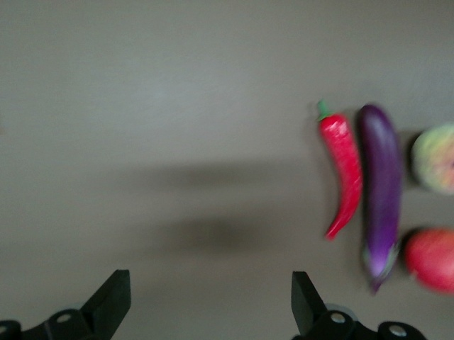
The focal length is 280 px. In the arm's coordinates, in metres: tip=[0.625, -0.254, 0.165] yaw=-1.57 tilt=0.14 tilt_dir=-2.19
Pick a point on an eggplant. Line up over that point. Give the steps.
Eggplant: pixel (379, 137)
Spot straight below the gripper: (204, 199)
Offset right in the picture ≈ 0.203 m
Offset up in the picture ≈ 0.072 m
Picture right, in the arm's axes = (cos(yaw), sin(yaw)) = (cos(-1.57), sin(-1.57)) = (0.001, -1.000)
Picture up, in the arm's axes = (-sin(yaw), cos(yaw)) = (1.000, 0.001)
Move = offset right · picture right + offset up · picture up = 0.203 · (0.001, -1.000) + 0.072 · (1.000, 0.001) = (0.072, -0.203) m
Target = tip + move = (0.625, -0.254) + (0.072, -0.203) = (0.697, -0.457) m
Distance to move = √(0.072² + (-0.203)²) = 0.215 m
Lined up before the move (within 0.02 m)? 0.215 ≥ 0.02, so no
